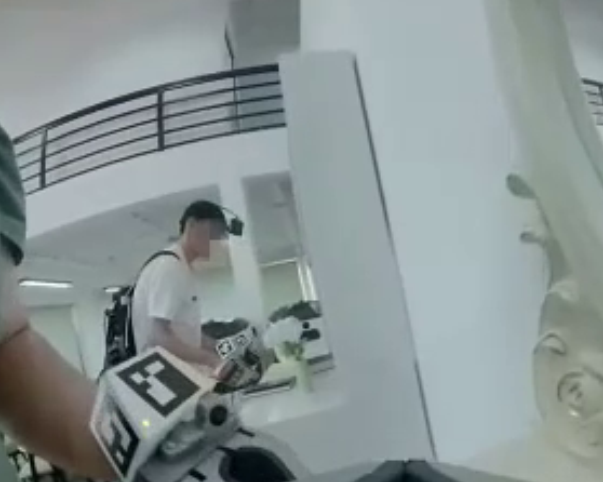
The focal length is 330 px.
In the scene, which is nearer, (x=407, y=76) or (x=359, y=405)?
(x=407, y=76)

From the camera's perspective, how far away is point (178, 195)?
331.2 cm

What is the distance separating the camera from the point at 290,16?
3.961 m

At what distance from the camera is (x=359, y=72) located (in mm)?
1038

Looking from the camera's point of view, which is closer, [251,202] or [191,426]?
[191,426]

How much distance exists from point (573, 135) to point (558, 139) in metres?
0.015

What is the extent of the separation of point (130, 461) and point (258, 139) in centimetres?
325.9

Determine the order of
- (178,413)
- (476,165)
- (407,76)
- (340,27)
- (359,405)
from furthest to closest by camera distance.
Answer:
(340,27), (359,405), (407,76), (476,165), (178,413)

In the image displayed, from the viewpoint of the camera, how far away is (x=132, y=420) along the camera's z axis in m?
0.201

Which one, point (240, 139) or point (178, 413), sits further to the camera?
point (240, 139)

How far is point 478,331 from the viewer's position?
18.17 inches

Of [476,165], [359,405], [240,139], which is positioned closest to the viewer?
[476,165]

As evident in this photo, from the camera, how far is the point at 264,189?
3561 mm

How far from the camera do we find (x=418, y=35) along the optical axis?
0.522 m

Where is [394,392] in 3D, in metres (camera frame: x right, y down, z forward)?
(0.266, 0.461, 0.897)

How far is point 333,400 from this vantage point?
0.928 m

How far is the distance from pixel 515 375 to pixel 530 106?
339mm

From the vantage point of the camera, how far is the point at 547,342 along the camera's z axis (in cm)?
25.4

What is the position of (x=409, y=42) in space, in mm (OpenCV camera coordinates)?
(182, -390, 574)

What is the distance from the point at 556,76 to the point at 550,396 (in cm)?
32.4

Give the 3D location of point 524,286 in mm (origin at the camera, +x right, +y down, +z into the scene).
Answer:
(257, 47, 319)

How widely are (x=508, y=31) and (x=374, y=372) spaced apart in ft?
2.935

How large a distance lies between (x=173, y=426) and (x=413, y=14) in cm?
68.4
